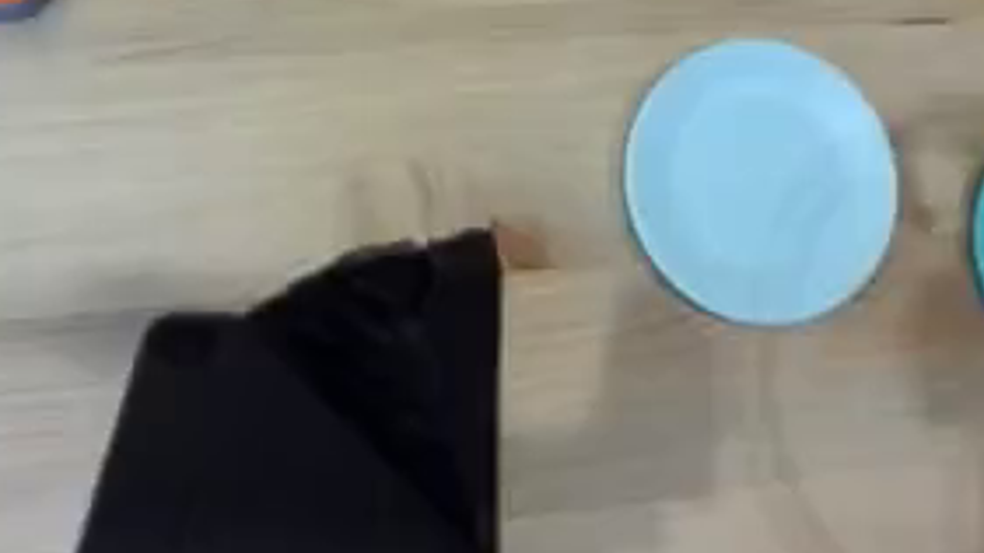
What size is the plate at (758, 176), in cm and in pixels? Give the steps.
True size ≈ 11.5 cm
Edges: (759, 40), (759, 323)
Size in the image = 323 − 40 = 283 px
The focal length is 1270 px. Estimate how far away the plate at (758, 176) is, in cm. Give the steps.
Depth = focal length × true size ÷ size in the image = 1270 × 11.5 ÷ 283 = 51.6 cm
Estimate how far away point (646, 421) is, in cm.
48.8
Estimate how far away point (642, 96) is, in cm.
51.1
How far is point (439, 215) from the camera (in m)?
0.49
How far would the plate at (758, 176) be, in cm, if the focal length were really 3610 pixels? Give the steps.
Depth = focal length × true size ÷ size in the image = 3610 × 11.5 ÷ 283 = 146.7 cm
